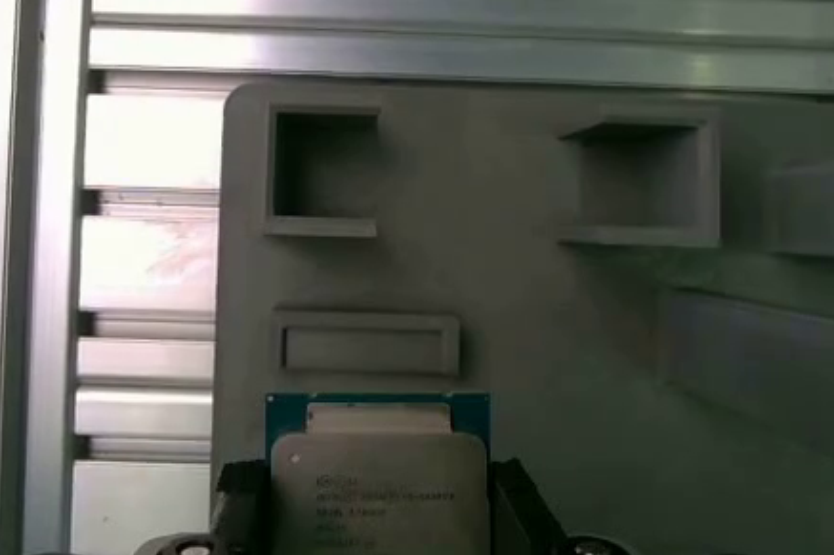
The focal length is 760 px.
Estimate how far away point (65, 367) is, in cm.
24.6
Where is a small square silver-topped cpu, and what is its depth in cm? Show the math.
Pixel: (378, 523)
Edge pixels: (273, 530), (489, 530)
Apparent size = 489 − 273 = 216 px
Actual size ≈ 4.1 cm
Depth = focal length × actual size / apparent size = 760 × 4.1 / 216 = 14.4 cm
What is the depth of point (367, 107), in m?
0.205
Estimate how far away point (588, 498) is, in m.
0.240
